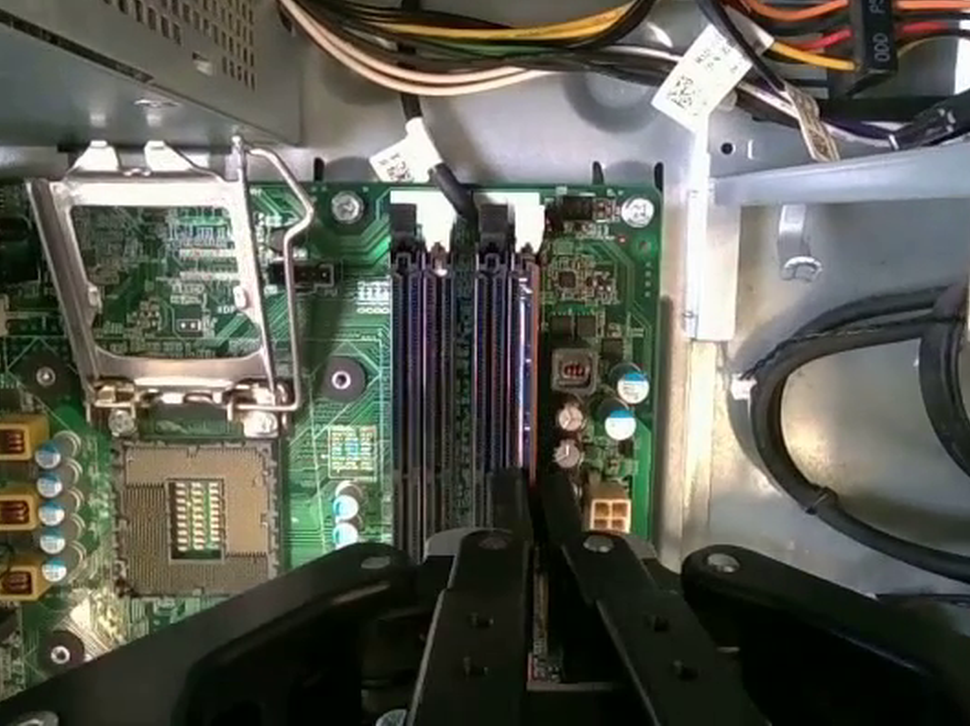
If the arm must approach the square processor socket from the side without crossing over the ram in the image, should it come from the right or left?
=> left
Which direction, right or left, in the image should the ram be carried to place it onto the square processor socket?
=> left
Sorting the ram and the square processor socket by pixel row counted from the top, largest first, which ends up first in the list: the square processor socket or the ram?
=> the square processor socket
